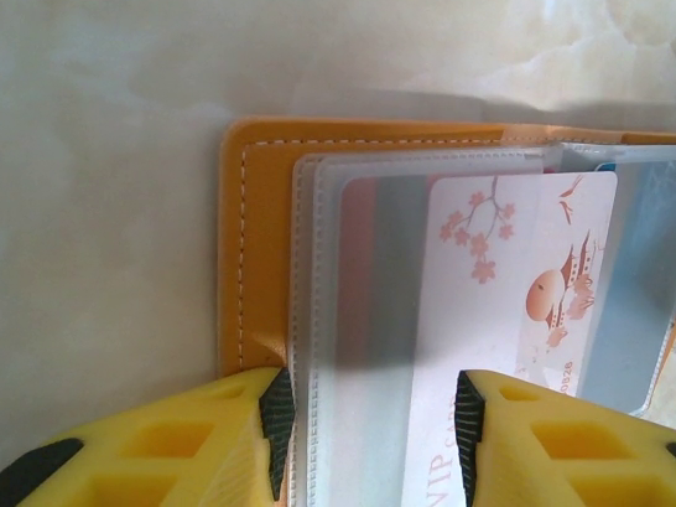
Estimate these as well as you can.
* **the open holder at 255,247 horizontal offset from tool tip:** Left by 2cm.
